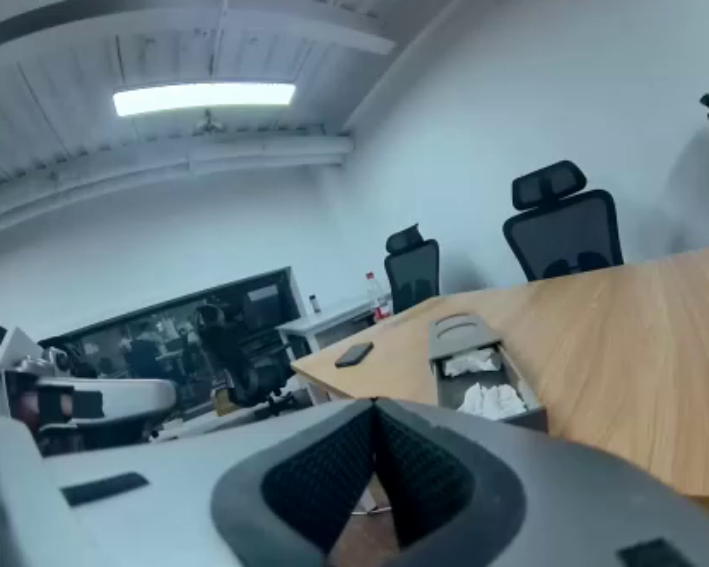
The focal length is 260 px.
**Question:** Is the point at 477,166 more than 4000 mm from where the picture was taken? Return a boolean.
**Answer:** false

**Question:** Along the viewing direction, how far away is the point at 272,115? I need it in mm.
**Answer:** ~2511 mm

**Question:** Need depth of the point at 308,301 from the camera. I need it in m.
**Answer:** ~2.933 m

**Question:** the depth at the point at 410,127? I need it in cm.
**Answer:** ~198.6 cm

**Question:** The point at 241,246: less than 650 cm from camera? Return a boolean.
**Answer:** true

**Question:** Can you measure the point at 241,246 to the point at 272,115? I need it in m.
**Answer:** ~1.502 m

